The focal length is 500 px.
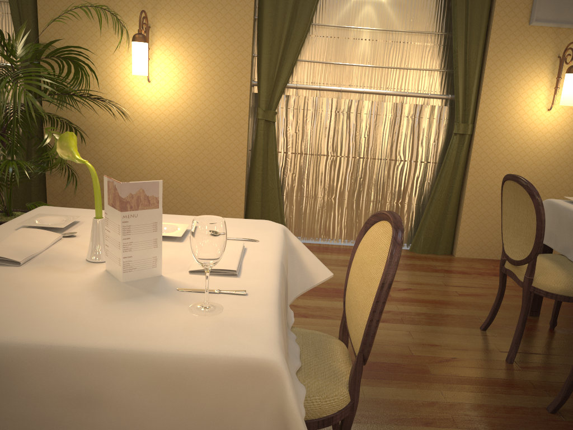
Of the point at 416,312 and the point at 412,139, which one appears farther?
the point at 412,139

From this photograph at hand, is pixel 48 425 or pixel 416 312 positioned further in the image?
pixel 416 312

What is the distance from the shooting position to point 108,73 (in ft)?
12.8

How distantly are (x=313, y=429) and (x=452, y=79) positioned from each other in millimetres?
3521

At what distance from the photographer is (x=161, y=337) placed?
1067 millimetres

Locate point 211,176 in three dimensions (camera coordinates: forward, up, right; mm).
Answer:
(4109, 322, -619)

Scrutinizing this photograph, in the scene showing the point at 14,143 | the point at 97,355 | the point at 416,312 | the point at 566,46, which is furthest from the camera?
the point at 566,46

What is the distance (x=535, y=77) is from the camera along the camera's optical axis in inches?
155

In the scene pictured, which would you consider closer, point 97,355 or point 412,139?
point 97,355

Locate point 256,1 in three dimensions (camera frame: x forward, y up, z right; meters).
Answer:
(3.99, 1.71, -0.24)

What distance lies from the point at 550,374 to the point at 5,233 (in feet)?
8.28

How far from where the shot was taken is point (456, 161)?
4.12 m

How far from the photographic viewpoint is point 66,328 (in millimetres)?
1074

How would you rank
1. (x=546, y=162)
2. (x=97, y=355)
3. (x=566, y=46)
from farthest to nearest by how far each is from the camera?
(x=546, y=162), (x=566, y=46), (x=97, y=355)

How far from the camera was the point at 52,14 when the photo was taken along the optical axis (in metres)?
3.80

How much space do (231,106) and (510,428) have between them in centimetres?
293

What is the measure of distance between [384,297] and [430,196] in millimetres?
3096

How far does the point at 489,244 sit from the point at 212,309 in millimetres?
3606

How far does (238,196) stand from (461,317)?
200cm

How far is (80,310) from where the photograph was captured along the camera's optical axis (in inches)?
45.8

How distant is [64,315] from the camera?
1133 mm

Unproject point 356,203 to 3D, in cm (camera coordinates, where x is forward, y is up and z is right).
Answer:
(435, 10, 62)

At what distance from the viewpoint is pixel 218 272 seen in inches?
57.0
